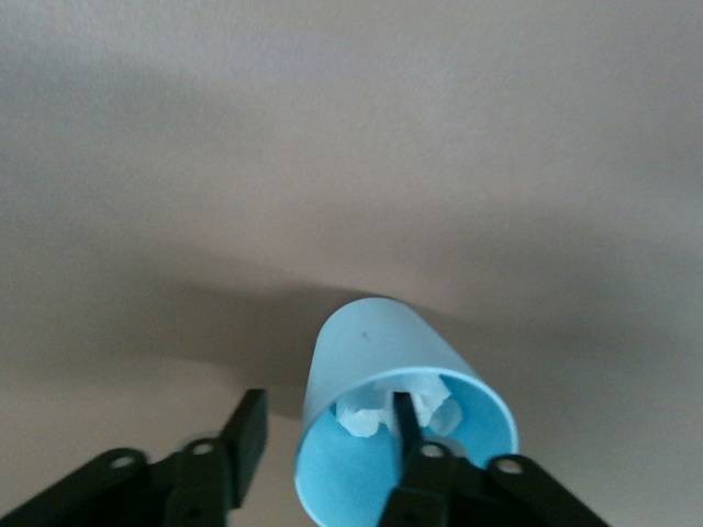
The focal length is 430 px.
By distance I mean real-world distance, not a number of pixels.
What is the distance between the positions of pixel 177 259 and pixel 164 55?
83mm

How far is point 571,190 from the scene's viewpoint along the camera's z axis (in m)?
0.199

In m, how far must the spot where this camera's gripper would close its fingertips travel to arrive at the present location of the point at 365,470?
0.026

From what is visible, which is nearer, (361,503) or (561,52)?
(361,503)

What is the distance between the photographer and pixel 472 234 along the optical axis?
201 millimetres

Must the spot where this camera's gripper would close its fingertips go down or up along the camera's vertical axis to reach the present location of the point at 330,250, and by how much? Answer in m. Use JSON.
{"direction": "up", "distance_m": 0.070}

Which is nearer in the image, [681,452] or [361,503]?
[361,503]

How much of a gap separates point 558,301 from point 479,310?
4.2 centimetres

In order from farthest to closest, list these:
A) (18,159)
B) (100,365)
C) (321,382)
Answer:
(100,365) → (18,159) → (321,382)

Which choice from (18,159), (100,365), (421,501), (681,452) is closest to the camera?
(421,501)

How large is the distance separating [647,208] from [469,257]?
9.1cm

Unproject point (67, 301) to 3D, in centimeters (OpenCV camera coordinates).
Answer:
(-12.9, 1.5, 19.0)

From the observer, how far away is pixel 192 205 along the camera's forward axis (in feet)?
0.598

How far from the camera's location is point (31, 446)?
0.213m

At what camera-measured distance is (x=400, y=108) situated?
0.585 ft

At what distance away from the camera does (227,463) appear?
0.368 ft

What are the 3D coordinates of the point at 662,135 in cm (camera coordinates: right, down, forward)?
(14.2, -6.1, 19.5)

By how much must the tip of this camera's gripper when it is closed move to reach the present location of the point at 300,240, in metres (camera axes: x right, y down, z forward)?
(-0.014, -0.075, 0.028)

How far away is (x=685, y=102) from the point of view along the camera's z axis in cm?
19.1

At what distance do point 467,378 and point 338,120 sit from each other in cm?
11.4

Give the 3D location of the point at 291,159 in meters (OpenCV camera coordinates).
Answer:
(-0.027, -0.046, 0.180)

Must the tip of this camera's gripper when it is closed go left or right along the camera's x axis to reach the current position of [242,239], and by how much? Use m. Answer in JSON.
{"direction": "left", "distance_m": 0.040}

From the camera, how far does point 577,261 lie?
212 mm

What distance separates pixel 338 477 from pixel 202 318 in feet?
0.308

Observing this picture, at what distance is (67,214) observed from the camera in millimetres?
178

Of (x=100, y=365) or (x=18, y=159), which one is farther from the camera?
(x=100, y=365)

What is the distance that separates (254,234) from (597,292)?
0.175 meters
